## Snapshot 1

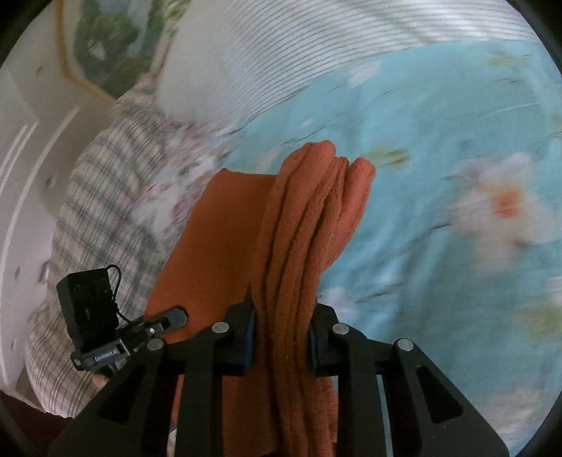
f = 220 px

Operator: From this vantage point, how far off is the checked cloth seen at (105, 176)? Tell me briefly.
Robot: About 52.3 centimeters.
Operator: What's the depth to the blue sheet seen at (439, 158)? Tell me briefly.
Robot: Maybe 15.2 centimeters.
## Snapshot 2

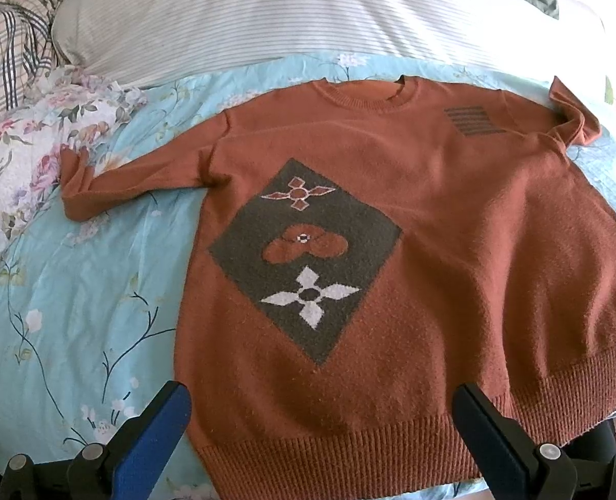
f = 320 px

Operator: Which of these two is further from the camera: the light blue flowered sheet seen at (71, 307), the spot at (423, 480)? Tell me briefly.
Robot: the light blue flowered sheet seen at (71, 307)
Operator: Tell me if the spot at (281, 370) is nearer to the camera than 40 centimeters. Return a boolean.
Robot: True
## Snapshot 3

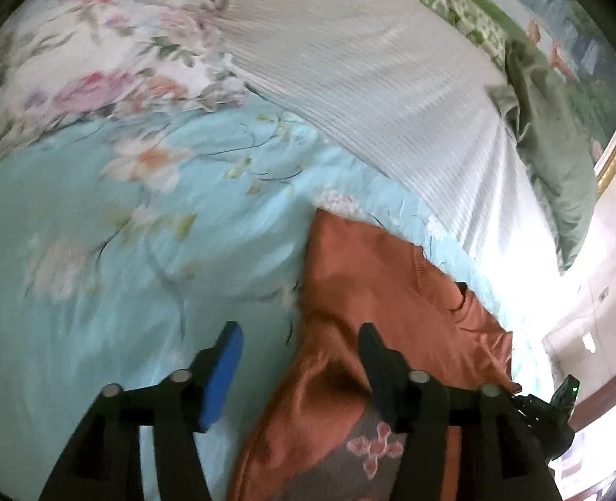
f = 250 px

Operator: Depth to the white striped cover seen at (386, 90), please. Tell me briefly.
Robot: Looks like 36.6 centimeters.
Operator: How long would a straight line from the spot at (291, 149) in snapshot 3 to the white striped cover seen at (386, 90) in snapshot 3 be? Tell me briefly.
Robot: Straight line: 20.9 centimeters.
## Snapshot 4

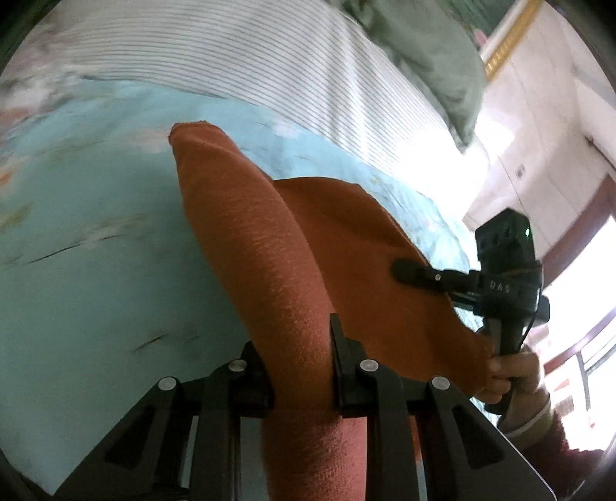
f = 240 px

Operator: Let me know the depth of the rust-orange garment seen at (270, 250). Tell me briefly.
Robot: 9.5 centimeters from the camera.
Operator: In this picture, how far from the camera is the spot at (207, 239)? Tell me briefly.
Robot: 10.1 centimeters, roughly.
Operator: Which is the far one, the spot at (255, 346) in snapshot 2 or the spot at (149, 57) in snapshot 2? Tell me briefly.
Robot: the spot at (149, 57) in snapshot 2
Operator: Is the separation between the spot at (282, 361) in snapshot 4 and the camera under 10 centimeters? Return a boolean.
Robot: True
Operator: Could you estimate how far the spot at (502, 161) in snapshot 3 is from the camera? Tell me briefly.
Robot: Somewhere near 38.1 centimeters.
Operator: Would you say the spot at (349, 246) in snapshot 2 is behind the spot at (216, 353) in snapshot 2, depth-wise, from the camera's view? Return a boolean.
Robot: True
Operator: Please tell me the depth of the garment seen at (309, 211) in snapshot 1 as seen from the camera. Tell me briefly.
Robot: About 9.7 centimeters.
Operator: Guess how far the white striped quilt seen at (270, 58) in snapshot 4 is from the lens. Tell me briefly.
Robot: Maybe 29.5 centimeters.
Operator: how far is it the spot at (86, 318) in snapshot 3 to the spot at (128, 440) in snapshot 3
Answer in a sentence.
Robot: I'd say 10.6 centimeters.
